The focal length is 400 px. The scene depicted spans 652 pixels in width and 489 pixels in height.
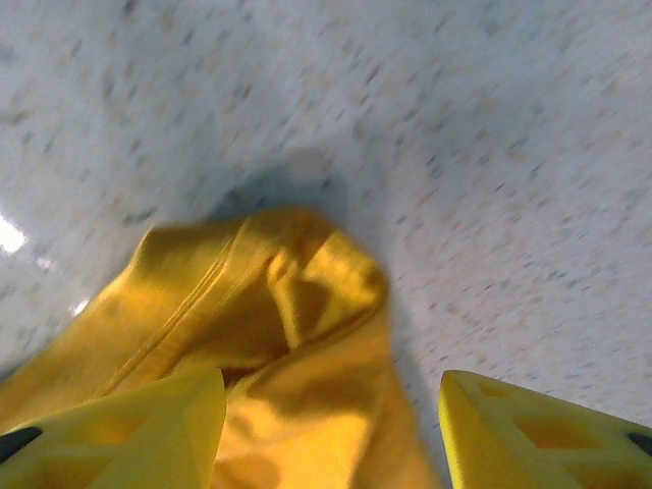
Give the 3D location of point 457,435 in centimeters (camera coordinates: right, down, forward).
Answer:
(2.7, 3.9, 8.1)

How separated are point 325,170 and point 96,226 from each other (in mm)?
61

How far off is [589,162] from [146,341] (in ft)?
0.498

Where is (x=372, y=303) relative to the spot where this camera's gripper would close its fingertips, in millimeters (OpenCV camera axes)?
(12, -18, 18)

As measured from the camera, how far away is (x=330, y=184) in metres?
0.111

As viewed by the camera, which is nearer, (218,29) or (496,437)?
(496,437)

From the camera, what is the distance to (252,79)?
95 millimetres

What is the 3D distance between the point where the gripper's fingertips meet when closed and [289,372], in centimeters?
1.7

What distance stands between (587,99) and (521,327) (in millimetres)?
86

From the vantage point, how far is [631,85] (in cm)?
12.7

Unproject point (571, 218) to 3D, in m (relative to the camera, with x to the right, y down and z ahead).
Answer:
(0.089, -0.009, 0.142)

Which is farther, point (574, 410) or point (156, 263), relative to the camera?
point (156, 263)

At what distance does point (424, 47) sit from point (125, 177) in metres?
0.083

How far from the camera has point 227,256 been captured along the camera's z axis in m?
0.104

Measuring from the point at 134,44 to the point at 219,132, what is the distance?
2.5cm

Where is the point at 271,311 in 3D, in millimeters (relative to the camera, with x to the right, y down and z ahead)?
(-15, 19, 112)

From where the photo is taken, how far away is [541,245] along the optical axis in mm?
143

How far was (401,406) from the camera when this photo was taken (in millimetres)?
140

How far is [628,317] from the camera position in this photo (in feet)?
0.576

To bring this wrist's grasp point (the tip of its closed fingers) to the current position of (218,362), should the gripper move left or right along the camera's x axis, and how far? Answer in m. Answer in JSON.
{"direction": "left", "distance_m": 0.031}

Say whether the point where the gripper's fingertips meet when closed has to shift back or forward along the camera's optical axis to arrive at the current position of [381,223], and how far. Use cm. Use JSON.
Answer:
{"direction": "forward", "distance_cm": 2.8}

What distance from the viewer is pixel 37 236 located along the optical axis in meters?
0.096

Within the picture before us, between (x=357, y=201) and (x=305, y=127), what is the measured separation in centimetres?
2.6

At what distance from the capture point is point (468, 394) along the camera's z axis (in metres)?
0.076

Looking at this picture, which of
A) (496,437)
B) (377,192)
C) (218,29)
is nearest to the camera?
(496,437)

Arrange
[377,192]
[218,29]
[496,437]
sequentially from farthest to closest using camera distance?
1. [377,192]
2. [218,29]
3. [496,437]

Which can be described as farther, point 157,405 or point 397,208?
point 397,208
